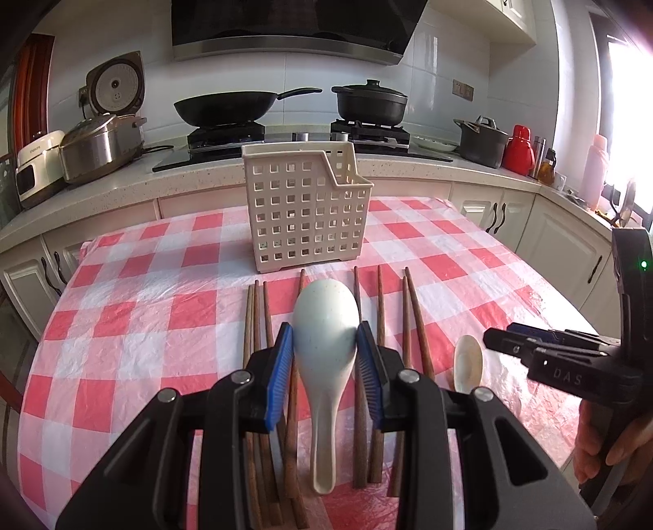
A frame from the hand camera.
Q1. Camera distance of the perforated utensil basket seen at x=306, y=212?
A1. Roughly 0.283 m.

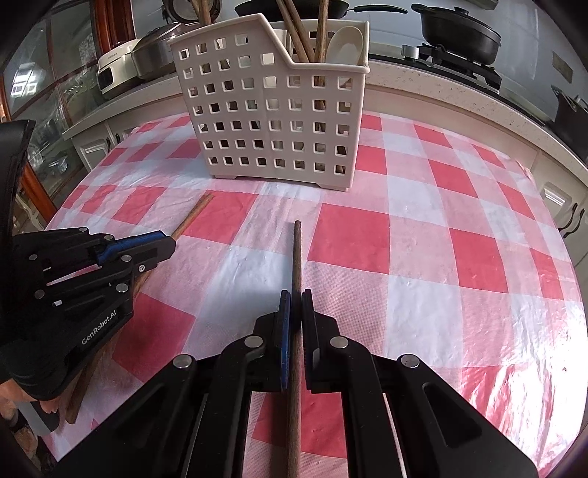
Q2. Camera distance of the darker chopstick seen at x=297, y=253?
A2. Roughly 0.151 m.

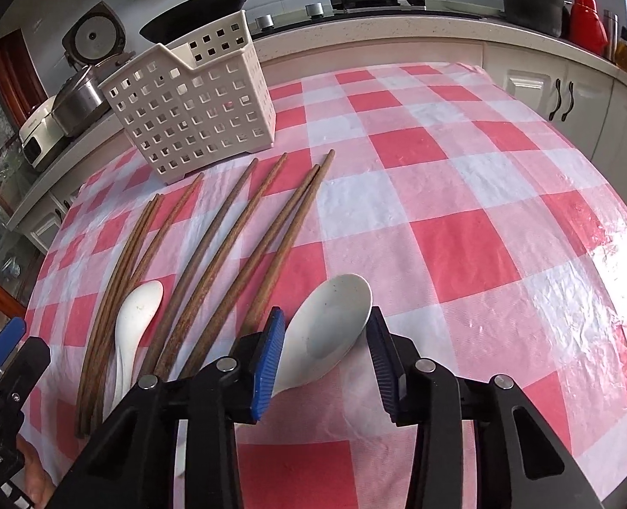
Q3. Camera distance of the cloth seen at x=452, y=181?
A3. Roughly 0.173 m.

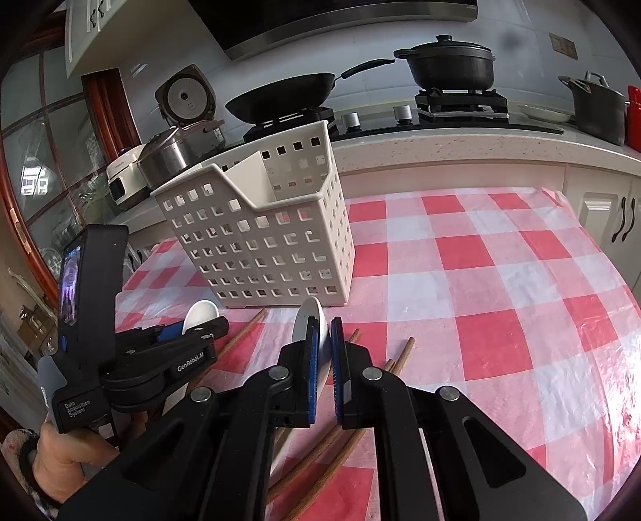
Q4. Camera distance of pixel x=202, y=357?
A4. Roughly 0.138 m.

